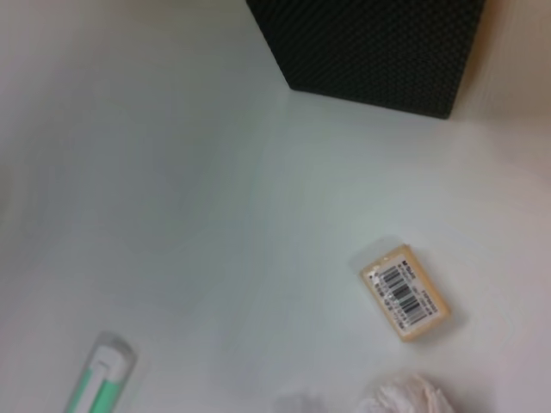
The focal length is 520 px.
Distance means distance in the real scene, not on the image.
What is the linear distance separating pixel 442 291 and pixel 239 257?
8.6 cm

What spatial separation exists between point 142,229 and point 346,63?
0.390 feet

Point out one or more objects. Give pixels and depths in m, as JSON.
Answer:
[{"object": "eraser", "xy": [405, 292], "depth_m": 0.196}]

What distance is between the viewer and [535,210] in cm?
20.7

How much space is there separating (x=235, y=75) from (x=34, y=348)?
15.7 centimetres

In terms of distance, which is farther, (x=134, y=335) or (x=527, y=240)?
(x=134, y=335)

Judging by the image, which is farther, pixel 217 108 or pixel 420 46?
pixel 217 108

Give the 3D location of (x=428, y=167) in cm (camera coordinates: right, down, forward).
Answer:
(6.1, -1.7, 21.8)

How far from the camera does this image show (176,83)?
0.818 ft

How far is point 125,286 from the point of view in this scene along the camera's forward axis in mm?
238

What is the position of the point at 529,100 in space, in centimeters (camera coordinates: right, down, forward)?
(10.1, -4.4, 21.5)

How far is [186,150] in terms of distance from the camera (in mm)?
243

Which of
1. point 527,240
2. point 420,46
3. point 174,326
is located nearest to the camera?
point 420,46

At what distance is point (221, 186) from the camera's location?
0.774 ft

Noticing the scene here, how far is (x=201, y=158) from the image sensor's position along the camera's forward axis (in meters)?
0.240

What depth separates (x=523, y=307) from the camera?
202 mm

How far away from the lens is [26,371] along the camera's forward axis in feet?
0.791

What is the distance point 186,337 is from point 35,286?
79 millimetres
